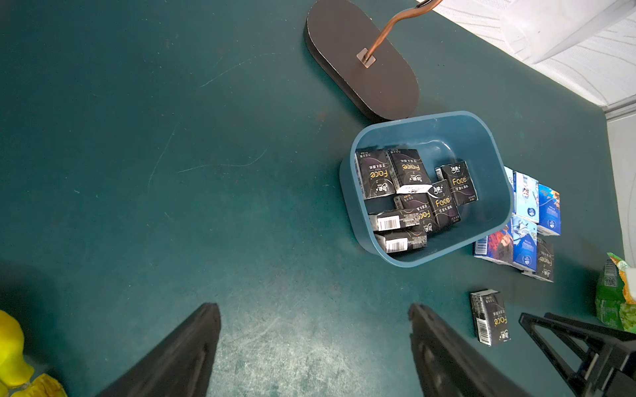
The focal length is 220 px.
Q: Is the storage box @ (489, 147) beyond where the jaws end up after a 10 cm advance along their pointing direction?
A: Yes.
Q: How far must I translate sideways so my jaws align with the storage box @ (489, 147)? Tell me briefly.
A: About 25.1 cm right, I think.
